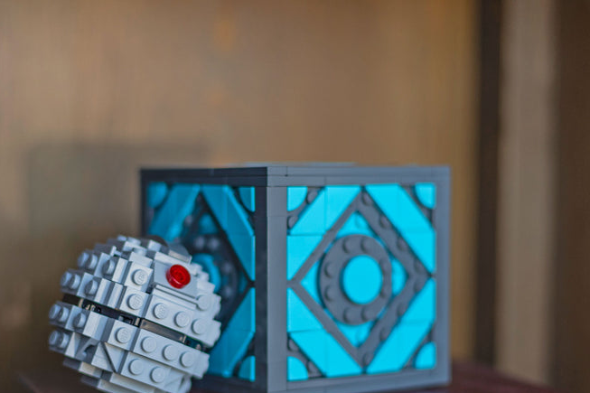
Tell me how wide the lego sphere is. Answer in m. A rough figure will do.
0.05 m.
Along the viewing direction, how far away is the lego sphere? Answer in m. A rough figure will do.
0.44 m.
